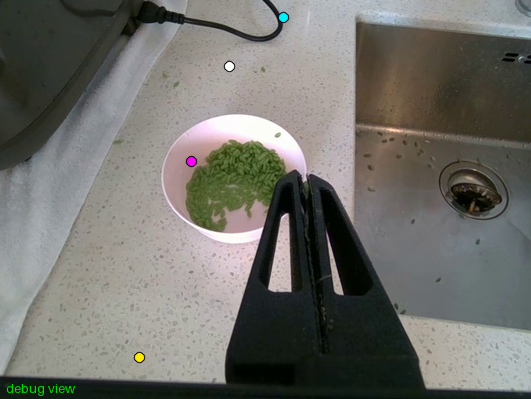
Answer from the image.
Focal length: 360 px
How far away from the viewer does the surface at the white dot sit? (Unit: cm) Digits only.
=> 42.6
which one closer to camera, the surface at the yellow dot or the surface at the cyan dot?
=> surface at the yellow dot
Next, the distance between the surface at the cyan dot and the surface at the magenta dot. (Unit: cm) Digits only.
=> 26.6
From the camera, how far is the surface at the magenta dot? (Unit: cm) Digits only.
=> 32.8
